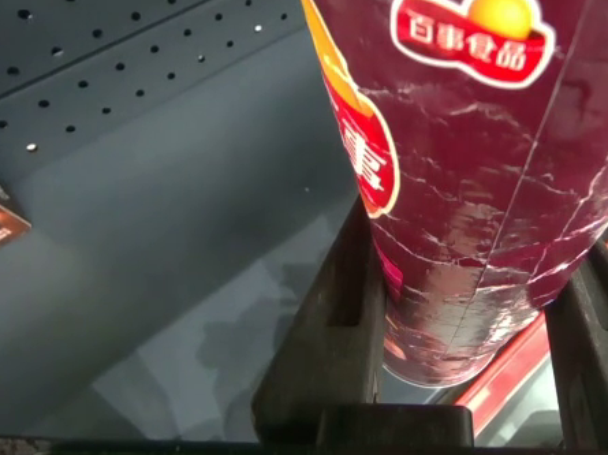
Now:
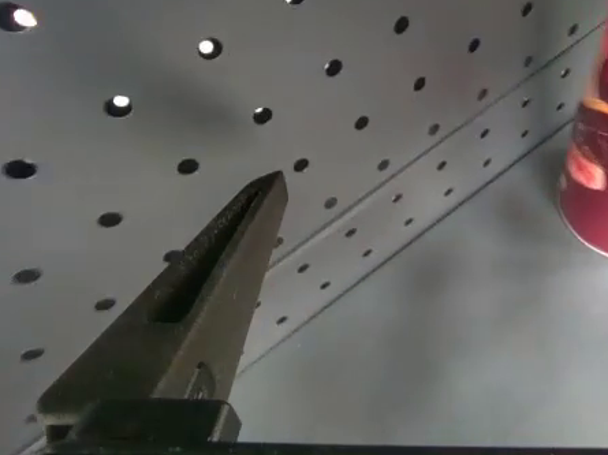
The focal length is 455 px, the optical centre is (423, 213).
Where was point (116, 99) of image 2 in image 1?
out of view
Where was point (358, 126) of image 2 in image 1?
out of view
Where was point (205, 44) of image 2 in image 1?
out of view
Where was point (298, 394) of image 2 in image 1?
[178, 126]
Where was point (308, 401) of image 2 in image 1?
[185, 129]
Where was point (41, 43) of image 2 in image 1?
out of view
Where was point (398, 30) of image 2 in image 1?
out of view
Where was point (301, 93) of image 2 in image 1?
out of view
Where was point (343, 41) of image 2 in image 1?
out of view
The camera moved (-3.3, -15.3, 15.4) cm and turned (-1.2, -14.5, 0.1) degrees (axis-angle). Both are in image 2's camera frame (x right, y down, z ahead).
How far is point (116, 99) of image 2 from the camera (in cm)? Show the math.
Same point in image 1: out of view, so can't triangulate
Estimated depth ~ 11.0 cm
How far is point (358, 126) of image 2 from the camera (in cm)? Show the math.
Same point in image 1: out of view, so can't triangulate
Estimated depth ~ 16.6 cm
